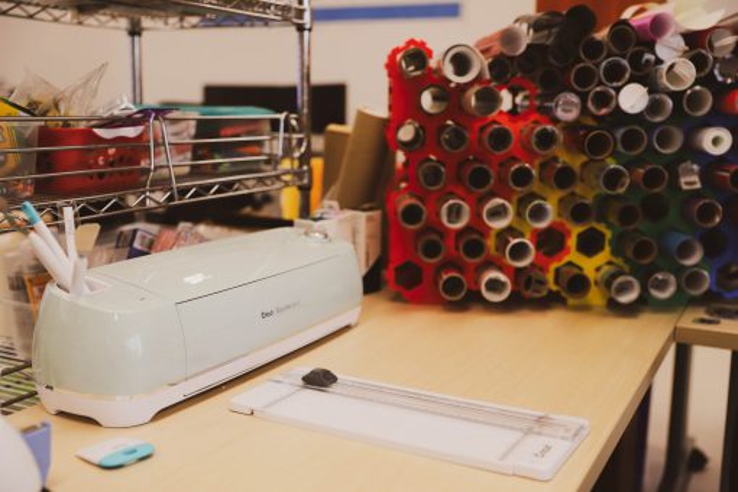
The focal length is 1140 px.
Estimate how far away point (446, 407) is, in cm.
156.6
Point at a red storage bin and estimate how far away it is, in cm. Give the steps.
Pixel: (90, 159)
Edge pixels: (36, 165), (148, 151)
Apparent size = √((148 - 36)² + (165 - 151)²) = 113 px
Physical size ≈ 16.7 cm
Distance from the camera = focal length × physical size / apparent size = 1140 × 16.7 / 113 = 168.5 cm
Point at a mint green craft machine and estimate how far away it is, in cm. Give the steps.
Pixel: (190, 321)
Edge pixels: (34, 371), (358, 266)
Apparent size = √((358 - 34)² + (371 - 266)²) = 341 px
Physical size ≈ 47.2 cm
Distance from the camera = focal length × physical size / apparent size = 1140 × 47.2 / 341 = 157.8 cm
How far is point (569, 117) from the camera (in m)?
1.986
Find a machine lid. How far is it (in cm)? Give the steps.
Pixel: (222, 262)
Edge pixels: (94, 274), (346, 245)
Apparent size = √((346 - 94)² + (274 - 245)²) = 254 px
Physical size ≈ 37.7 cm
Distance from the camera = focal length × physical size / apparent size = 1140 × 37.7 / 254 = 169.2 cm
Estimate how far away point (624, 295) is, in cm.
204.2
